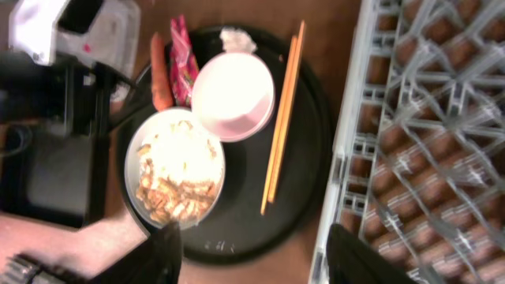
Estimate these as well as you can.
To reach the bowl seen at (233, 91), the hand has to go left.
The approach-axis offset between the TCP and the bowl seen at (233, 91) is 32 cm.
